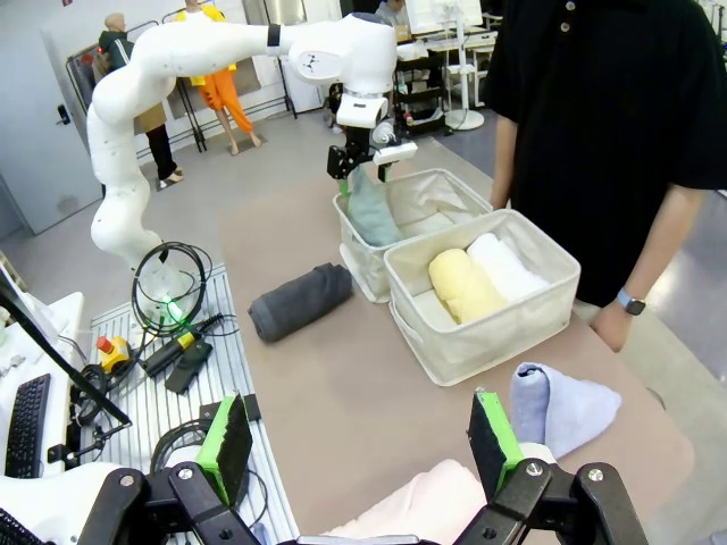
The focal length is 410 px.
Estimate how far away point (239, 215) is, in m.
1.137
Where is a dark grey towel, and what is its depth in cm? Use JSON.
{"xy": [286, 309], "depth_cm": 74.9}
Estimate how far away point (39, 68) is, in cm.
255.3
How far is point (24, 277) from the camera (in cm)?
280.9
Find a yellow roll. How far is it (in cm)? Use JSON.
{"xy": [466, 290], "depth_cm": 70.4}
